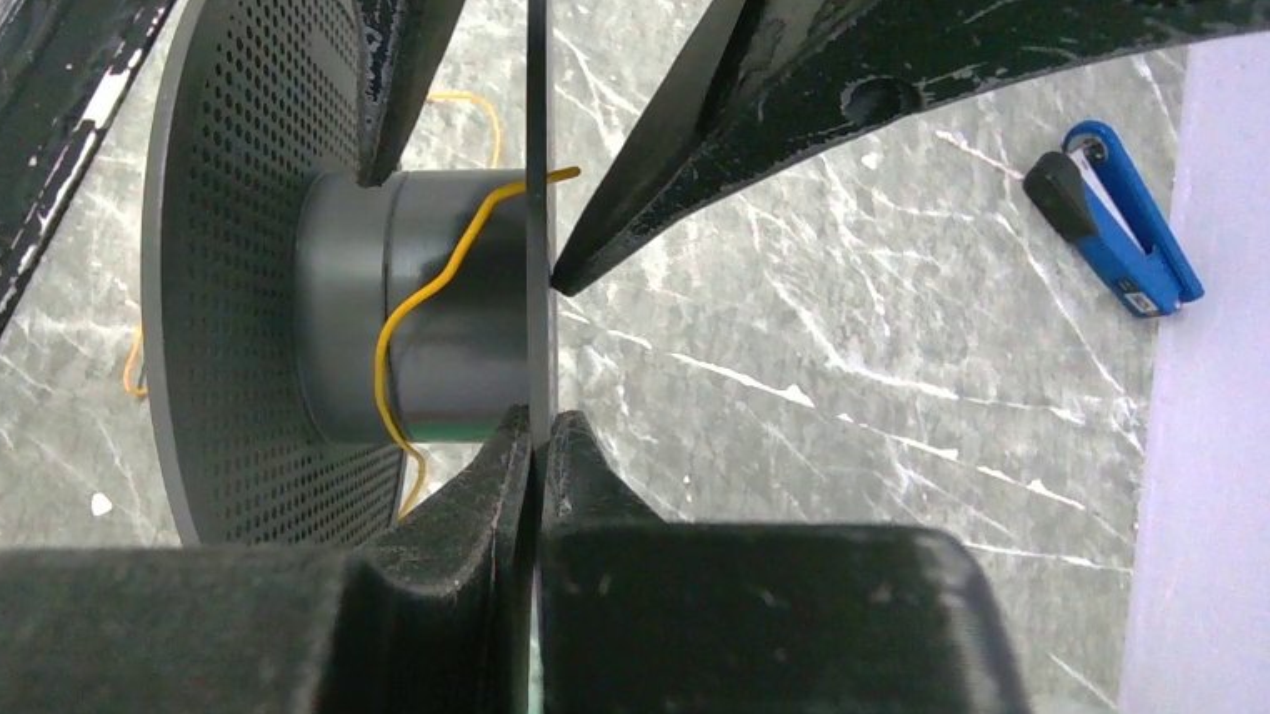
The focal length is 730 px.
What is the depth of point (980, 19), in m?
0.070
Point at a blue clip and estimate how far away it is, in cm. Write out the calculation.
Pixel: (1082, 184)
Edge pixels: (1062, 152), (1180, 306)
Size in pixels = √((1180 − 1062)² + (306 − 152)²) = 194 px
True size ≈ 14.3 cm
Depth = focal length × true size ÷ size in pixels = 730 × 14.3 ÷ 194 = 53.8 cm
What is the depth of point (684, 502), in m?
0.426
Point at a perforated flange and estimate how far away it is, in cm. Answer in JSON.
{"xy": [254, 127], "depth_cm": 16.7}
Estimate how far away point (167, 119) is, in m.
0.136
